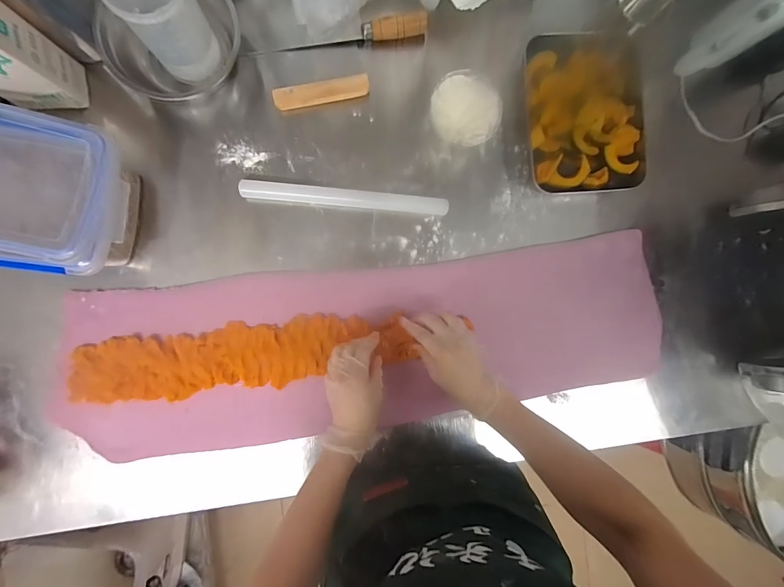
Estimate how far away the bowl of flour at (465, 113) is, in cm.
55.3
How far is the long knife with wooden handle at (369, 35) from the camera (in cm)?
56.2
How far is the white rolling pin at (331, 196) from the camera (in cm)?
56.4
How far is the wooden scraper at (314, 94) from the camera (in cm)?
54.9
